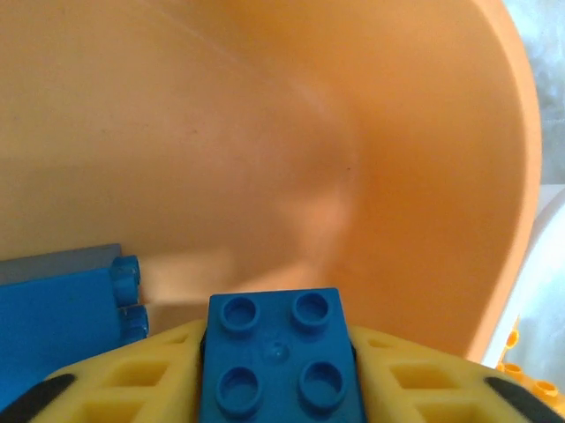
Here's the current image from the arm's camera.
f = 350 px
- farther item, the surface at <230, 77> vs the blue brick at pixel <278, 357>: The surface at <230, 77>.
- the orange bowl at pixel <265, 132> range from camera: 12.2 cm.
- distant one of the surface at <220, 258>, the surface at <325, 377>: The surface at <220, 258>.
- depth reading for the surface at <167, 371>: 6.6 cm.
